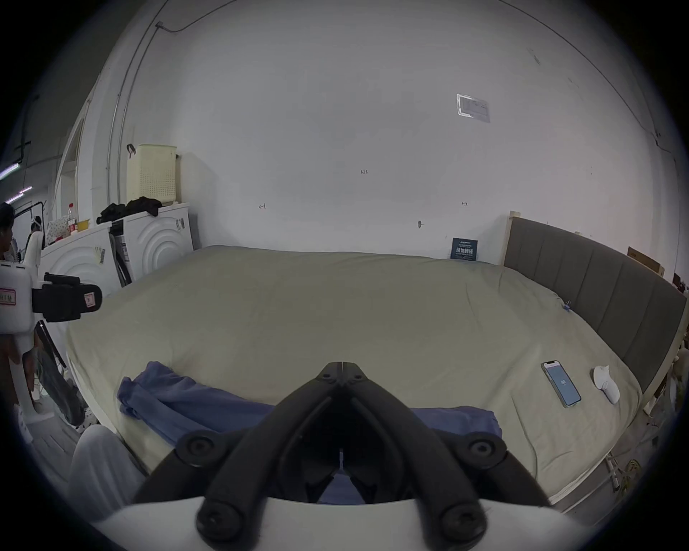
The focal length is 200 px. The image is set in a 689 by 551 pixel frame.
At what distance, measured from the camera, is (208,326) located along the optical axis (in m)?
0.455

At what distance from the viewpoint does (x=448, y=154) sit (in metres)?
0.935

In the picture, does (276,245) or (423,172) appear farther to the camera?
(276,245)

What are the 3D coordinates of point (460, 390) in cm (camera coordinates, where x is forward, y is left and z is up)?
(30.4, -21.9, -21.5)

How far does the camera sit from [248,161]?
3.593 feet

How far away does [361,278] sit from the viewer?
0.776 m

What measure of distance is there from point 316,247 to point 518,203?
1361 millimetres

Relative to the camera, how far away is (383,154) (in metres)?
0.997

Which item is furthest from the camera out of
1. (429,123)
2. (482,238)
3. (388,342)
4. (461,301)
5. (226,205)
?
(226,205)

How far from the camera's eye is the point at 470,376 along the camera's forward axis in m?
0.330

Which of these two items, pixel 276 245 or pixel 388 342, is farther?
pixel 276 245

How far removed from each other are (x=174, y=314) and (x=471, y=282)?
1089 millimetres

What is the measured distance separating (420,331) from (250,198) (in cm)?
125.6

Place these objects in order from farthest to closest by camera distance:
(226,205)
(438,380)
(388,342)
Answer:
(226,205) > (388,342) > (438,380)

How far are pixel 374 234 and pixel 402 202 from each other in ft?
0.816

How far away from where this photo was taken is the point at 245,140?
1.042 meters

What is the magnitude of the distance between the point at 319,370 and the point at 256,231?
1.159m

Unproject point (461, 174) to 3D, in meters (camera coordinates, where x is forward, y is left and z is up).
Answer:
(0.967, -0.678, 0.588)

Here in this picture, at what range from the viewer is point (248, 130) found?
1013 mm

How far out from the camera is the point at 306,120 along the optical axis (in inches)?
38.06

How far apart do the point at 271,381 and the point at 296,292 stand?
35.7 centimetres

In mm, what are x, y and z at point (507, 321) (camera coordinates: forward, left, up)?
(478, -491, -138)

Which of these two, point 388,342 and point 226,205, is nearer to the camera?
point 388,342
